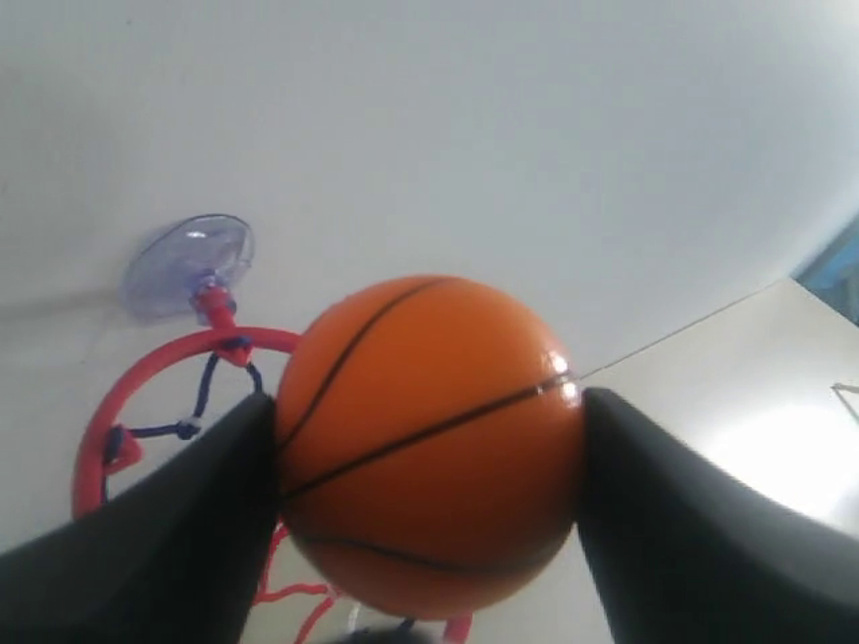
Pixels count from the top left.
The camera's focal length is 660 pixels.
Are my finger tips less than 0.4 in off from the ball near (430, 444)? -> no
